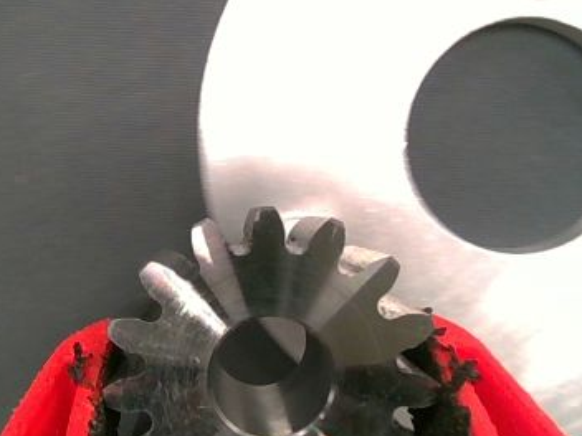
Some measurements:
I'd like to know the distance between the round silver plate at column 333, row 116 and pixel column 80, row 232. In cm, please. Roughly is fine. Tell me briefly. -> 6 cm
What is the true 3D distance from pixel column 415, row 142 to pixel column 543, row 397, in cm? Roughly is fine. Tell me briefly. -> Roughly 6 cm.
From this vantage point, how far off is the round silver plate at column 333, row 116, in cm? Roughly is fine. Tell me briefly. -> Maybe 14 cm.
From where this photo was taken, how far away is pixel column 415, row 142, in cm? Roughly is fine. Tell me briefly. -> 14 cm or so.
